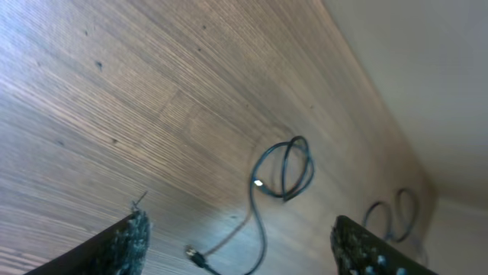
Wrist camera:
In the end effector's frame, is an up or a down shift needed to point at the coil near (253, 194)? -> down
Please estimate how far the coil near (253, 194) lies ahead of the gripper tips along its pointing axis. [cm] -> 23.6
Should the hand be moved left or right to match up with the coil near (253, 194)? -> right
